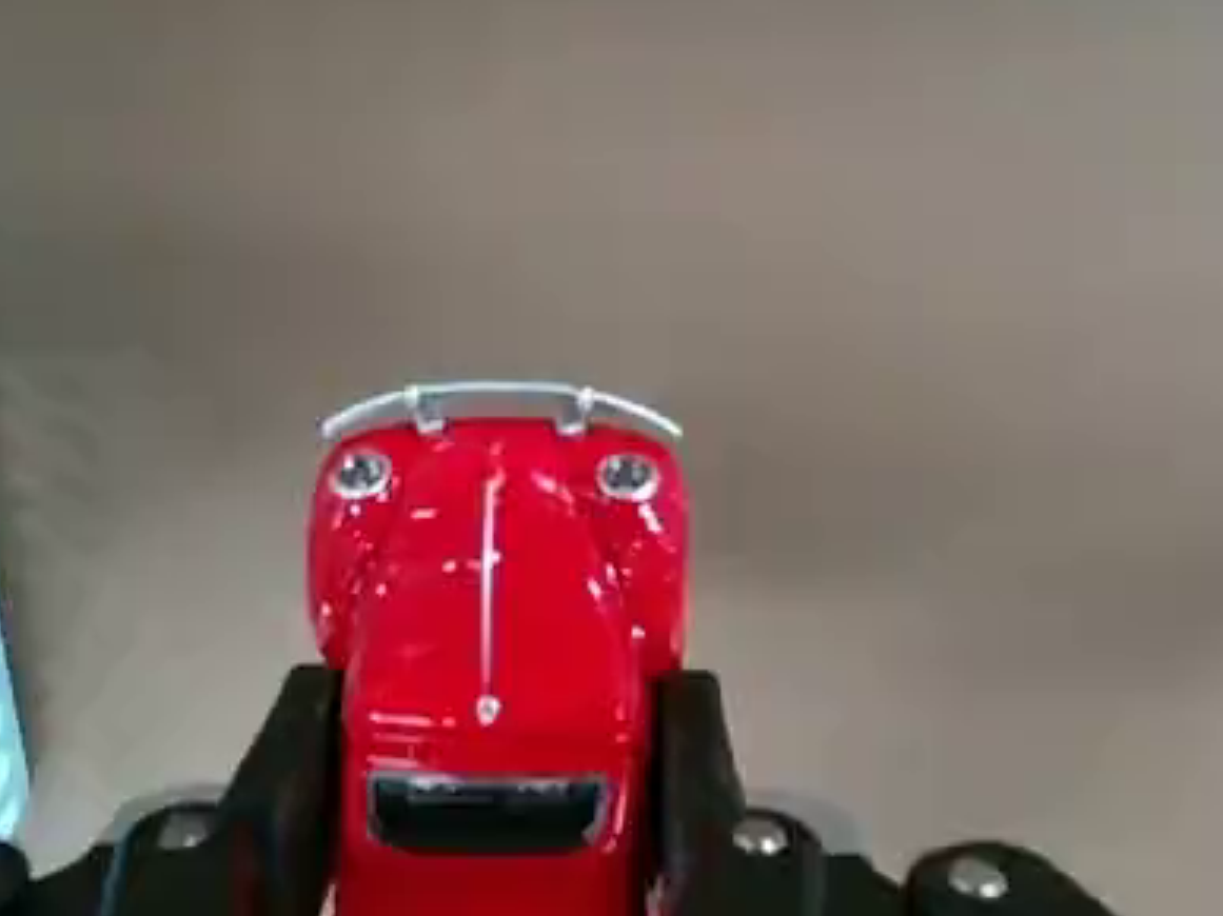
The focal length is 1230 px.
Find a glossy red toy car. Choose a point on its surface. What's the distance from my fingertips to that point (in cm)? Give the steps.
Where the fingertips would meet: at (509, 731), depth ≈ 15.6 cm
Glossy red toy car: at (494, 544), depth ≈ 13.9 cm
Forward = object depth - fingertip depth = 13.9 - 15.6 = -1.7 cm
Right of the fingertips ≈ -0.1 cm
Down from the fingertips ≈ -2.7 cm
Straight-line distance = √(forward² + right² + down²) = √((-1.7)² + (-0.1)² + (-2.7)²) = 3.2 cm
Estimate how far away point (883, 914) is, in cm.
10.4
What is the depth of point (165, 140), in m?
0.40
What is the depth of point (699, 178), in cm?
40.9
